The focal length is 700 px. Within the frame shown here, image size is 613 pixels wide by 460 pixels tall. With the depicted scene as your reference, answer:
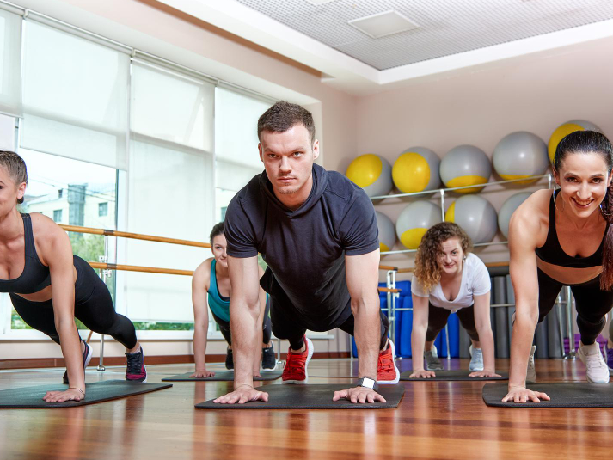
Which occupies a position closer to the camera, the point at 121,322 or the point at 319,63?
the point at 121,322

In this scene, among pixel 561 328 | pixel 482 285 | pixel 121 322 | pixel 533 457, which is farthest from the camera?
pixel 561 328

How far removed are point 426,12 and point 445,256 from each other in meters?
3.10

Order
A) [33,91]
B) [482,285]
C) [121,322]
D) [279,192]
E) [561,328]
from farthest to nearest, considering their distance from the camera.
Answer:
[561,328] > [33,91] > [482,285] > [121,322] > [279,192]

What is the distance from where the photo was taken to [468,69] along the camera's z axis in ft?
23.0

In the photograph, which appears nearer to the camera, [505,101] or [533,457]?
[533,457]

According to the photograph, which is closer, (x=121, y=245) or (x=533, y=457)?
(x=533, y=457)

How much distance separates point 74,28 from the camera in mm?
5354

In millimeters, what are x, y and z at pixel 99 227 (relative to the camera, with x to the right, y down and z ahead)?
(-1597, -20, 5398)

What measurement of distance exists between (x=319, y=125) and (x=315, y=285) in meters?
5.12

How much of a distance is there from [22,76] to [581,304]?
4044 mm

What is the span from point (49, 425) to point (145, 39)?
4540 mm

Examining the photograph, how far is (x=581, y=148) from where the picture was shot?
6.37ft

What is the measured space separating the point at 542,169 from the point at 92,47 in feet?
13.0

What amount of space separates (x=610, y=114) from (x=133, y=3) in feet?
13.8

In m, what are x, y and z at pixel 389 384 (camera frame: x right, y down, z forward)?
(0.34, 0.63, 2.87)

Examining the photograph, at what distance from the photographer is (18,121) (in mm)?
4952

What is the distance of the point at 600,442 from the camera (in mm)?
1287

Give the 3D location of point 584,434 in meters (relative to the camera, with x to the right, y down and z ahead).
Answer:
(0.54, 0.40, 1.39)

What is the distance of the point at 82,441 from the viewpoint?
137 cm

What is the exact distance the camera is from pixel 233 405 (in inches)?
77.0

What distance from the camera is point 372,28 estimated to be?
628cm

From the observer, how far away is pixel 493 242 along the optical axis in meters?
6.33
